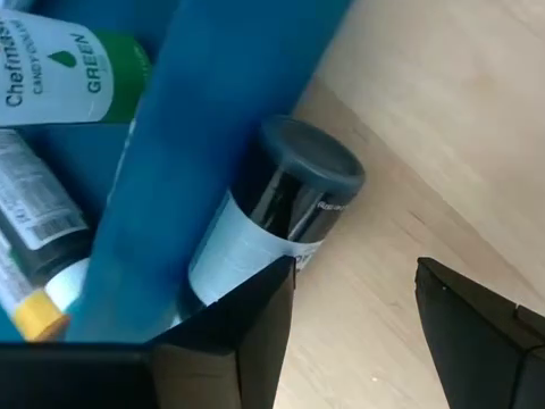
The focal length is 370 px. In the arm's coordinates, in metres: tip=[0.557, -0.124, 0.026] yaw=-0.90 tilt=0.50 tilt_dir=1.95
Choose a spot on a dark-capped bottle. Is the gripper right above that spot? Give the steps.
Dark-capped bottle: at (276, 210)
Going straight down, the gripper lands at: (377, 251)
Error right in the image ≈ -0.019 m
Error up in the image ≈ 0.019 m
Image right, in the arm's axes = (cos(yaw), sin(yaw)) = (cos(-0.90), sin(-0.90)) = (0.622, -0.783)
Image up, in the arm's axes = (-sin(yaw), cos(yaw)) = (0.783, 0.622)
Move = error right * image right + error up * image up = -0.019 * (0.622, -0.783) + 0.019 * (0.783, 0.622) = (0.003, 0.027) m
Goal = tip + move = (0.557, -0.124) + (0.003, 0.027) = (0.560, -0.097) m
Distance to move = sqrt(0.003^2 + 0.027^2) = 0.027 m
Lined up (within 0.02 m)? 0.027 >= 0.02, so no
